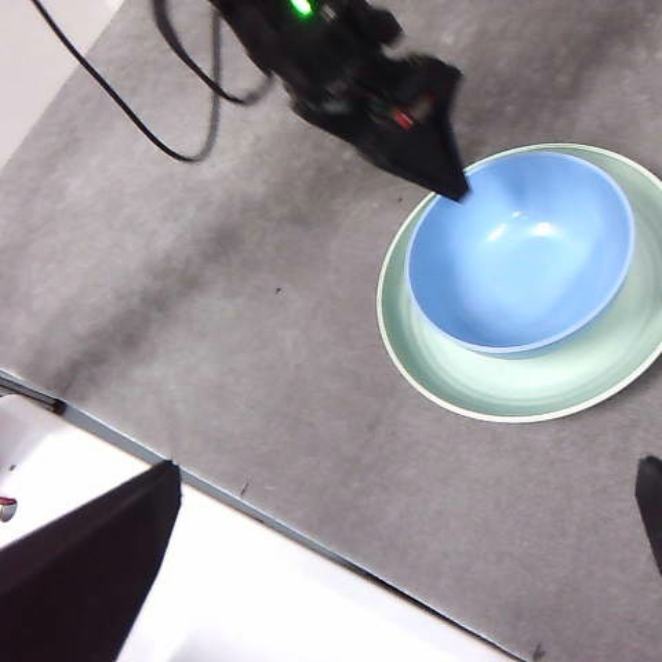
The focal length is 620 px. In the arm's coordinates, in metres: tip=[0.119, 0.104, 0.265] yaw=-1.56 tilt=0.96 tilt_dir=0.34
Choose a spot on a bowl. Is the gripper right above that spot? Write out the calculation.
Bowl: pixel (520, 250)
Spot straight below the gripper: (610, 609)
Offset right in the image ≈ -0.026 m
Offset up in the image ≈ 0.229 m
Image right, in the arm's axes = (cos(yaw), sin(yaw)) = (cos(-1.56), sin(-1.56)) = (0.011, -1.000)
Image up, in the arm's axes = (-sin(yaw), cos(yaw)) = (1.000, 0.011)
Move = offset right × image right + offset up × image up = -0.026 × (0.011, -1.000) + 0.229 × (1.000, 0.011) = (0.229, 0.029) m
New position = tip + move = (0.119, 0.104) + (0.229, 0.029) = (0.348, 0.133) m
Distance to move = √(0.229² + 0.029²) = 0.231 m
Lined up (within 0.02 m)? 0.231 ≥ 0.02, so no
